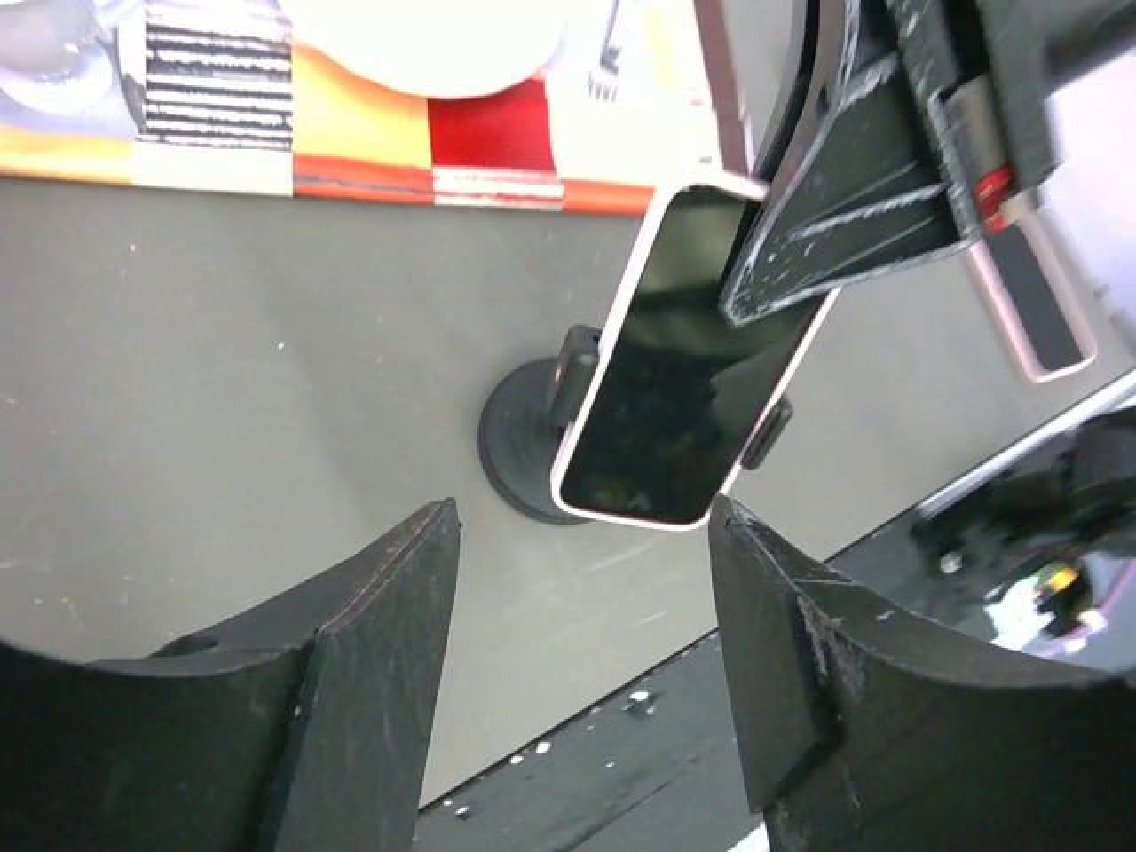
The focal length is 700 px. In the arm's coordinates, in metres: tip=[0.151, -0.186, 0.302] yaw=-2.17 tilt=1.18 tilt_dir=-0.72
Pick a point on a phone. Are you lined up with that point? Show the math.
Phone: at (684, 389)
Spot straight below the gripper: (451, 592)
Error right in the picture: about 0.061 m
Error up in the picture: about 0.063 m
Picture right, in the arm's axes = (cos(yaw), sin(yaw)) = (cos(-2.17), sin(-2.17)) = (-0.564, -0.826)
Picture up, in the arm's axes = (-sin(yaw), cos(yaw)) = (0.826, -0.564)
Move = error right * picture right + error up * picture up = 0.061 * (-0.564, -0.826) + 0.063 * (0.826, -0.564) = (0.018, -0.086) m
New position = tip + move = (0.151, -0.186) + (0.018, -0.086) = (0.169, -0.272) m
Distance to move = sqrt(0.018^2 + (-0.086)^2) = 0.088 m
Lined up (within 0.02 m)? 0.088 >= 0.02, so no
